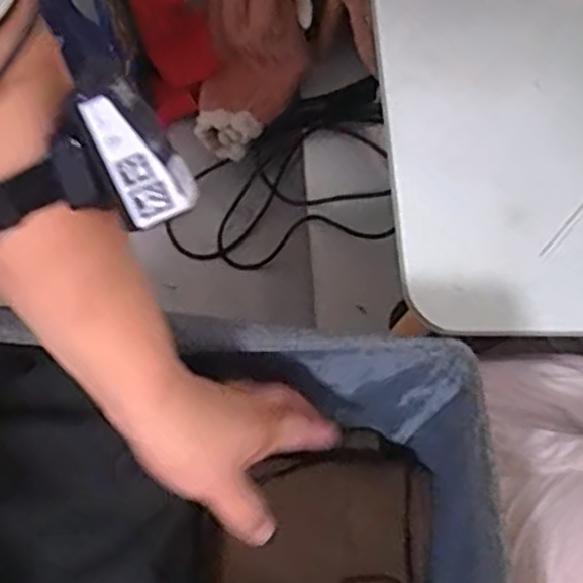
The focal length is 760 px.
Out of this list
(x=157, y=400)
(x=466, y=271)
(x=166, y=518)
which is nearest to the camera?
(x=157, y=400)

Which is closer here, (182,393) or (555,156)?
(182,393)

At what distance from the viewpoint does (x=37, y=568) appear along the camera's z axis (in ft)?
1.521

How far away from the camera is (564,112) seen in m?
0.681

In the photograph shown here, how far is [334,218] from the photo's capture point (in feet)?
3.475

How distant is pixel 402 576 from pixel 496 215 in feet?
0.958

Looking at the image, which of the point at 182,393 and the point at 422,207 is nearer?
the point at 182,393

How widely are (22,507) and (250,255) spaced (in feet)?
2.294

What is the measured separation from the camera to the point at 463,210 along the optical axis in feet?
2.086

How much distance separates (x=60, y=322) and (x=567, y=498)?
0.314 m

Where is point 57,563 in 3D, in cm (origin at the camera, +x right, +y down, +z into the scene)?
(-14.6, 16.8, 46.3)

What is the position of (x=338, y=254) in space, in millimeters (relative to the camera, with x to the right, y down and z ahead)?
(61, -52, 1063)

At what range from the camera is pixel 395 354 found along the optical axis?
0.473m

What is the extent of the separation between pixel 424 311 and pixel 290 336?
0.181 meters

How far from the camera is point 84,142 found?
0.984 feet

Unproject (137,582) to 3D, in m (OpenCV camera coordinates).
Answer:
(-0.092, 0.172, 0.449)

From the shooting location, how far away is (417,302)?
0.612m

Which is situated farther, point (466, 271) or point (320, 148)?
point (320, 148)

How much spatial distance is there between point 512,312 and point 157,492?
308 mm

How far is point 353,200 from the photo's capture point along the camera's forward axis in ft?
3.451

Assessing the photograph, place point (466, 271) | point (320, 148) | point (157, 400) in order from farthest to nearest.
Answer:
point (320, 148) > point (466, 271) > point (157, 400)

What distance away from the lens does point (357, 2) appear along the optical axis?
88.6 cm

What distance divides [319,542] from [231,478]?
0.470 ft
